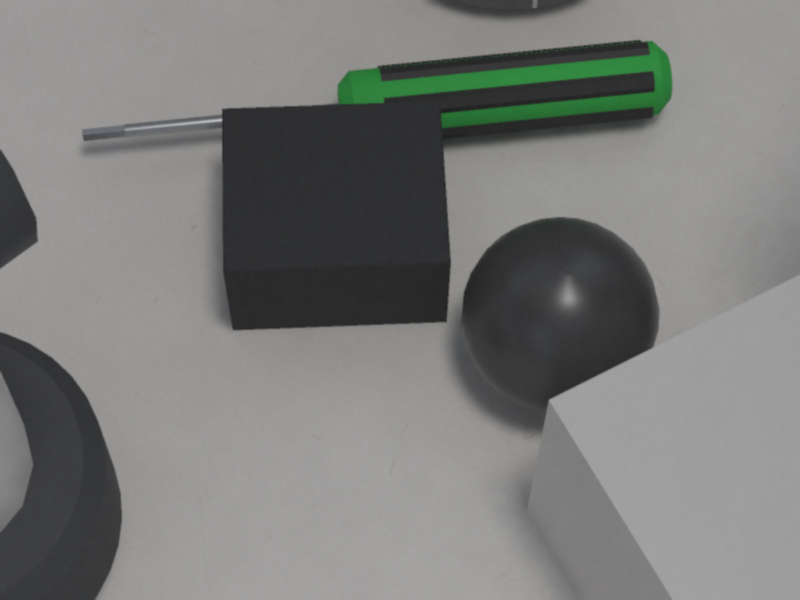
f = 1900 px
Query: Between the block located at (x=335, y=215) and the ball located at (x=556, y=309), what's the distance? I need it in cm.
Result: Roughly 5.5 centimetres
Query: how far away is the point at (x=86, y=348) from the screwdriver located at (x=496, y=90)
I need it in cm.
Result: Roughly 11.1 centimetres
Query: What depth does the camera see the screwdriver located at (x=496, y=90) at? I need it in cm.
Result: Roughly 44.2 centimetres
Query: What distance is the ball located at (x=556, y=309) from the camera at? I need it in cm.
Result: Roughly 39.1 centimetres
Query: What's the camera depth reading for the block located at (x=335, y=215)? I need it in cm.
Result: Roughly 41.2 centimetres
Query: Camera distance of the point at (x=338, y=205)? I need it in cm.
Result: Roughly 41.3 centimetres
